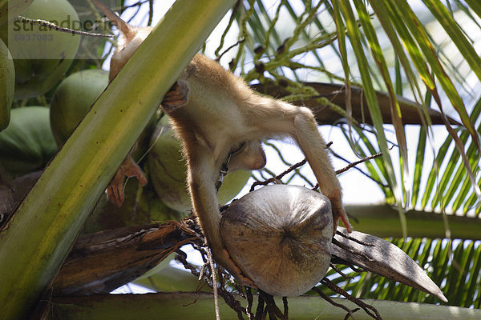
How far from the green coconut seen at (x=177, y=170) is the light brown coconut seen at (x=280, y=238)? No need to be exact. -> The direct distance between the light brown coconut seen at (x=280, y=238) and the green coconut seen at (x=177, y=170) works out to 2 feet.
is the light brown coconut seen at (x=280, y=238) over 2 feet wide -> Nope
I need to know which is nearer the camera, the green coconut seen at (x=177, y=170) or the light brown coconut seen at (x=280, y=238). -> When the green coconut seen at (x=177, y=170) and the light brown coconut seen at (x=280, y=238) are compared by distance to the camera, the closer is the light brown coconut.
